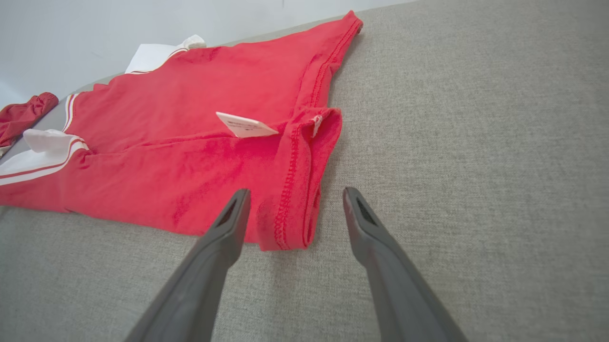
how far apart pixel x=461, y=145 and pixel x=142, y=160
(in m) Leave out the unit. 0.231
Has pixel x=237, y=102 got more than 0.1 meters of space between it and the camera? yes
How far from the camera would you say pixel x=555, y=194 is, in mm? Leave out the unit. 108
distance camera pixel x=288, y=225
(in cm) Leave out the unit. 12.1
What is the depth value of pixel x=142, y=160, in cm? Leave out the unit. 18.8
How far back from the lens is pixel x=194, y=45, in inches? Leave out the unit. 13.6
